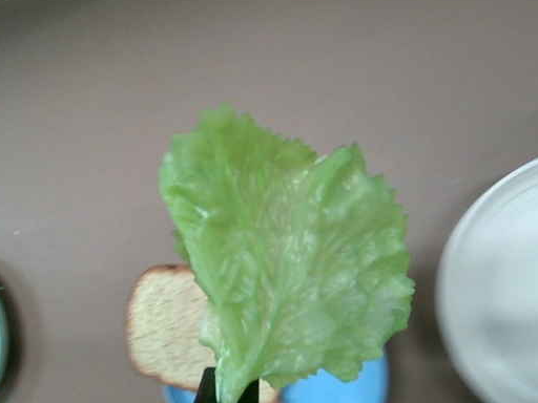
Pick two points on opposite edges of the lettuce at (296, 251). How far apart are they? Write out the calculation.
Real span ≈ 7.6 cm
Edges: (195, 278), (406, 223)
Span in pixels = √((406 − 195)² + (278 − 223)²) = 218 px
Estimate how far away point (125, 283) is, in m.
0.423
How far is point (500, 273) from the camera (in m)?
0.290
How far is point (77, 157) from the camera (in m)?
0.451
